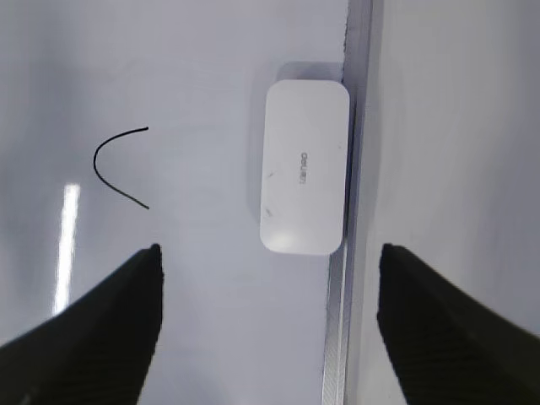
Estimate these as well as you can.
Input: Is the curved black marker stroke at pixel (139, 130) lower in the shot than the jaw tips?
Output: no
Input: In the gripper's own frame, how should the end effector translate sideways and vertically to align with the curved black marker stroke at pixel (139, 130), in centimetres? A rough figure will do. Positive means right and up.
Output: (-10, -3)
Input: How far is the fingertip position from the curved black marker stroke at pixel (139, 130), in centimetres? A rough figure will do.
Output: 26
